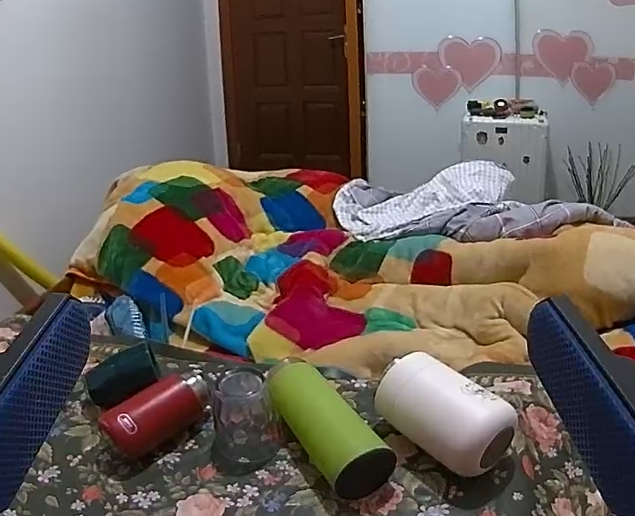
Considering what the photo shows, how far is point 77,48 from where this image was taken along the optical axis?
1.833 m

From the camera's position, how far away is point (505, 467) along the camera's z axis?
0.478 m

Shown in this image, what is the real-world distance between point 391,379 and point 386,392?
0.015 meters

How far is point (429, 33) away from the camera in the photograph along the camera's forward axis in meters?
2.133

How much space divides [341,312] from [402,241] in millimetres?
238

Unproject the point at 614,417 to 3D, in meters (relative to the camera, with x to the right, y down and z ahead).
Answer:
(0.054, 0.032, 0.083)

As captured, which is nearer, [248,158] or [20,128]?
[20,128]

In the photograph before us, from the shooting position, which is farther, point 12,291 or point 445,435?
point 12,291

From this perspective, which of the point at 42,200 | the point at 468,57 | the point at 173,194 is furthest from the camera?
the point at 468,57

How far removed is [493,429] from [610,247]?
52.4 cm

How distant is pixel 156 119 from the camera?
8.296ft

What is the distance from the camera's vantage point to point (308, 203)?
1333mm

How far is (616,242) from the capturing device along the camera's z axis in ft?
2.638

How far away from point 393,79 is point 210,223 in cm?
146.4

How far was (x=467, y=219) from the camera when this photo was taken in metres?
1.057

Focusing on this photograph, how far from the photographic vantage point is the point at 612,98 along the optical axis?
202.3 centimetres

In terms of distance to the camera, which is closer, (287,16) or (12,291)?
(12,291)

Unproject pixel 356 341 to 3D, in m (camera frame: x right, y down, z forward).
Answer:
(0.061, 0.133, 0.822)

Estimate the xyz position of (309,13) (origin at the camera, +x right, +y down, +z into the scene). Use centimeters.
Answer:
(-4.0, -140.0, 277.9)

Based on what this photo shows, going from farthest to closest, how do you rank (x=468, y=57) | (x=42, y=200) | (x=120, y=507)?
1. (x=468, y=57)
2. (x=42, y=200)
3. (x=120, y=507)

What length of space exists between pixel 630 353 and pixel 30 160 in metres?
1.860

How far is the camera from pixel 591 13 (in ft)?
6.244

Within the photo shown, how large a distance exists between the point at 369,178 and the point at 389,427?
2.006 meters
